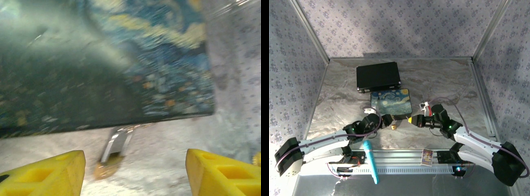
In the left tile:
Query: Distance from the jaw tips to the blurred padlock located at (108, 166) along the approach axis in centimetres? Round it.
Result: 4 cm
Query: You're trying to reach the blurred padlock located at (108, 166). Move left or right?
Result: left
